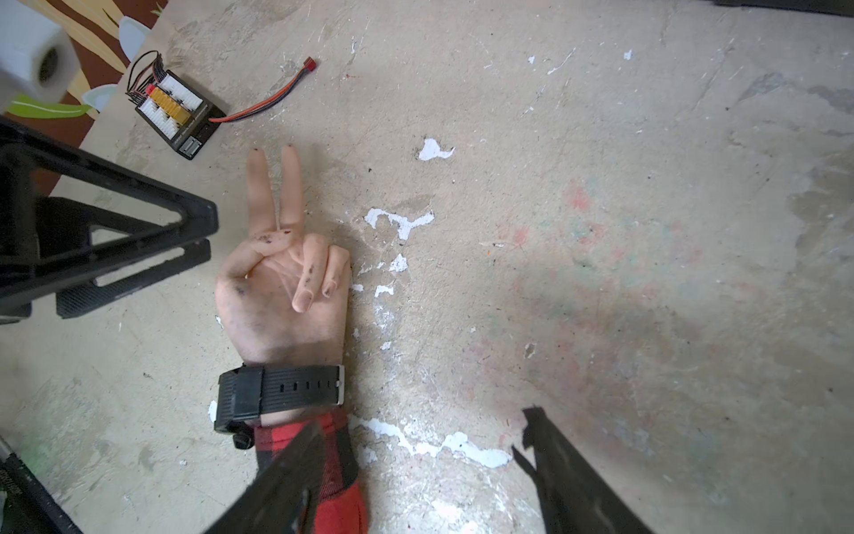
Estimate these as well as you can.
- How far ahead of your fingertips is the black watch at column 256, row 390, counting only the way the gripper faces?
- 6.4 cm
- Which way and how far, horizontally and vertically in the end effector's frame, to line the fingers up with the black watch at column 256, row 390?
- left by 10.0 cm; down by 5.2 cm
